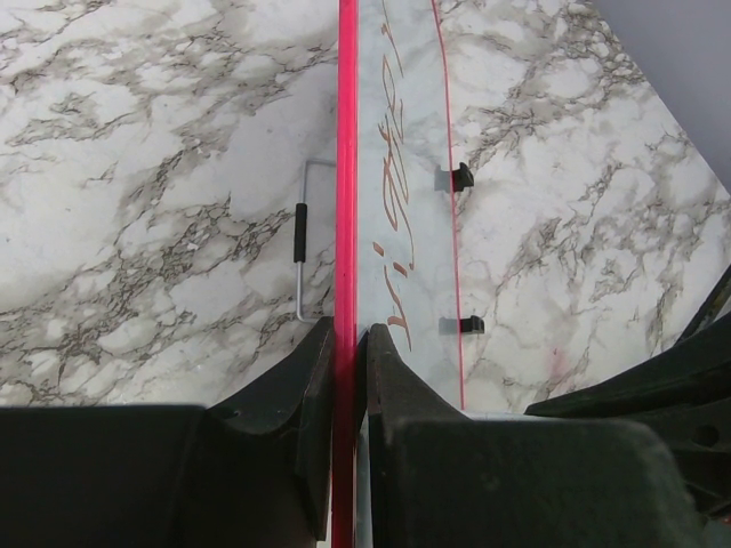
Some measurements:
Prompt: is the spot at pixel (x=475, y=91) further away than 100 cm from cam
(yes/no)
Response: no

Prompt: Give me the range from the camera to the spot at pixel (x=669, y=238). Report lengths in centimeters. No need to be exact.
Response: approximately 57 cm

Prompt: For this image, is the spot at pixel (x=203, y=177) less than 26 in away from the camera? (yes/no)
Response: yes

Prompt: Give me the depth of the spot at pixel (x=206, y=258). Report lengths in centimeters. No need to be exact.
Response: approximately 36 cm

